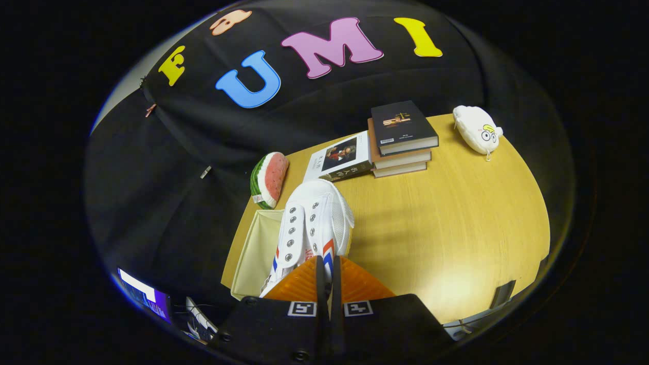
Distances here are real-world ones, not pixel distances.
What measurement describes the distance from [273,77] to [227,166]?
0.748 m

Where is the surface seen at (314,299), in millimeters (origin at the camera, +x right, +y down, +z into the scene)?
(-6, 76, 74)

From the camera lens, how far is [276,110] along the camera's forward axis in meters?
0.760

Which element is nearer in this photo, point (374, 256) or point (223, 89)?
point (374, 256)

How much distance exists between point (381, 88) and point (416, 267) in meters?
0.777

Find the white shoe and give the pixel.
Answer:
(313, 224)

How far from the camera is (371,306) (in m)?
0.059

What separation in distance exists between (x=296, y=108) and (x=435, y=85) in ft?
2.290

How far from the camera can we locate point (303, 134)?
869 mm

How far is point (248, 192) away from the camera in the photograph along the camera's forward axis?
3.814 ft

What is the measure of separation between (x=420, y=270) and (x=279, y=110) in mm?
908

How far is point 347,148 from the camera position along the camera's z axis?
559 mm

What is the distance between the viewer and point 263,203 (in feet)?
2.138

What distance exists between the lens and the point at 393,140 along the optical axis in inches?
15.68

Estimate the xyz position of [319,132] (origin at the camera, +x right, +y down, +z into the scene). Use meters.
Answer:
(-0.028, -0.299, 0.852)

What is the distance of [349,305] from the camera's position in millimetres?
63

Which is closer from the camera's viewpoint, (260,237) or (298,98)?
(260,237)

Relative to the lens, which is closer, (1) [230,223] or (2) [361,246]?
(2) [361,246]
